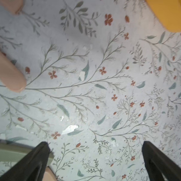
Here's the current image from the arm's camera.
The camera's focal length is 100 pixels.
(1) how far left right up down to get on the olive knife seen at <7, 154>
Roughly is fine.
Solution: Translate 14 cm left and 6 cm down.
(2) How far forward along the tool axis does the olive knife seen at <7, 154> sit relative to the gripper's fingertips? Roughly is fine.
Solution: 3 cm.
